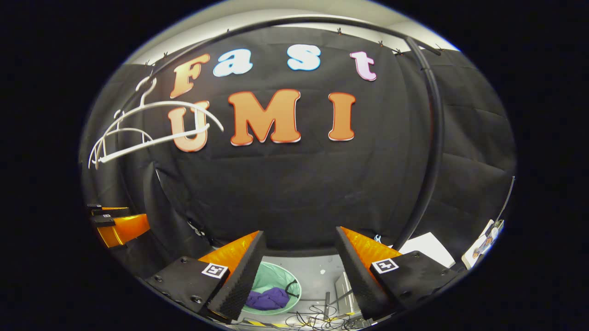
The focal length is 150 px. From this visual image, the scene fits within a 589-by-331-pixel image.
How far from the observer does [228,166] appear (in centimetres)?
76.0

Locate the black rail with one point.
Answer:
(435, 139)

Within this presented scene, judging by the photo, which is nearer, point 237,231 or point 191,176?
point 191,176

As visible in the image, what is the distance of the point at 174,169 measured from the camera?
72.2 centimetres

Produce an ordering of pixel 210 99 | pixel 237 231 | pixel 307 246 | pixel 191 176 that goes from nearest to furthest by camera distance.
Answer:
pixel 210 99 → pixel 191 176 → pixel 237 231 → pixel 307 246

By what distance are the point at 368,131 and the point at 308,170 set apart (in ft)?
1.527

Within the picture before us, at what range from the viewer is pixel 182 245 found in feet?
2.496

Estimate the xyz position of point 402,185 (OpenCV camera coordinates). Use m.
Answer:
(0.850, 0.146, 0.937)

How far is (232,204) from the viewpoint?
0.847 metres

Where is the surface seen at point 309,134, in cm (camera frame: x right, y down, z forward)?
(7.7, -20.9, 76.8)

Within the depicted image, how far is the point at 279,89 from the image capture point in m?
0.660

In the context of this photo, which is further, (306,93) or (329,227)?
(329,227)

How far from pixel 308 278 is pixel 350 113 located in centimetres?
141.2

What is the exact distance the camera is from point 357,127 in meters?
0.782

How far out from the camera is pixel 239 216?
2.916 feet

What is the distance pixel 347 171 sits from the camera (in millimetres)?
858

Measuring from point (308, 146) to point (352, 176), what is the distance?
1.165 ft

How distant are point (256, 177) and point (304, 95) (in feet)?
1.888
